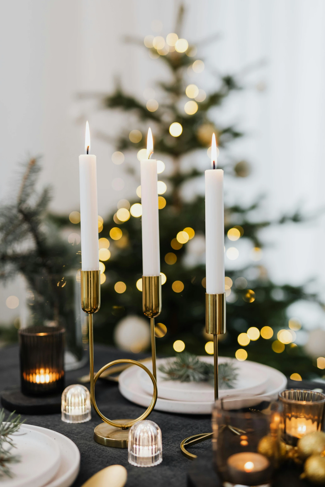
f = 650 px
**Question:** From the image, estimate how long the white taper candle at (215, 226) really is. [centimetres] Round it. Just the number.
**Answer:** 20

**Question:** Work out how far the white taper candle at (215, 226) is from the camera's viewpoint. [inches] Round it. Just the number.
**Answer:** 32

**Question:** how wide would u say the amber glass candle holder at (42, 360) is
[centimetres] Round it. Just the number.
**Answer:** 7

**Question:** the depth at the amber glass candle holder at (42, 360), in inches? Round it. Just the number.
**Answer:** 39

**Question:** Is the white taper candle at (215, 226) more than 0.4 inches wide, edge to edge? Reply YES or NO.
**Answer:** YES

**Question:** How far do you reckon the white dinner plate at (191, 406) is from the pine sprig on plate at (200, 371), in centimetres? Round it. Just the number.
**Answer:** 8

